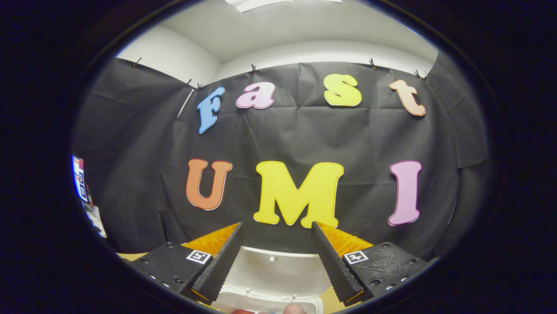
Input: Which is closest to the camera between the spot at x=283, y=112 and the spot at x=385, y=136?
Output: spot at x=385, y=136
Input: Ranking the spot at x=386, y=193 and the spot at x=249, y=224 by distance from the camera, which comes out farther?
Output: spot at x=249, y=224
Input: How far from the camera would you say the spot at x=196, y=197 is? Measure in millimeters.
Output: 626
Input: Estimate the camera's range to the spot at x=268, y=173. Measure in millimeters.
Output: 565
